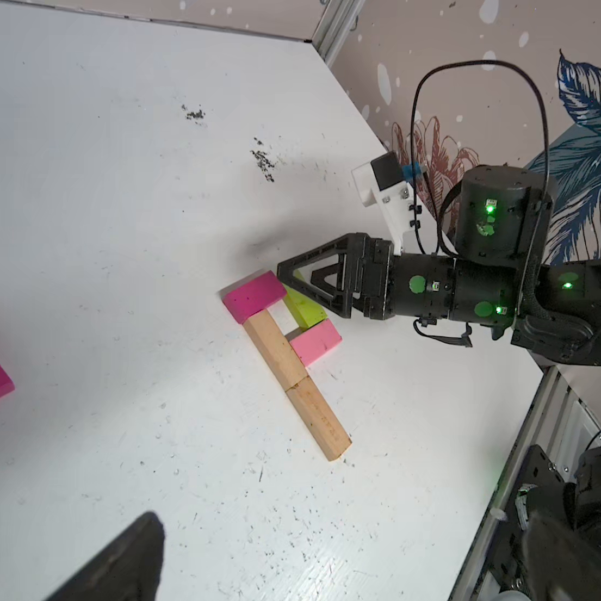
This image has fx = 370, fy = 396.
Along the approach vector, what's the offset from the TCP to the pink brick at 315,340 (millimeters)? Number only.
272
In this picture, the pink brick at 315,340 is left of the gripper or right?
left
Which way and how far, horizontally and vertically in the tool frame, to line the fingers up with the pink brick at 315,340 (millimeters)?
left: 28, down: 104
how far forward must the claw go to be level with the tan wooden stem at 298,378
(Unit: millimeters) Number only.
229
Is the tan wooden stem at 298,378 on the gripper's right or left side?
left
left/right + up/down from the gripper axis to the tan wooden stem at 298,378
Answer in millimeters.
left: 42, down: 119
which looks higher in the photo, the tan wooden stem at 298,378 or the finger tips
the tan wooden stem at 298,378
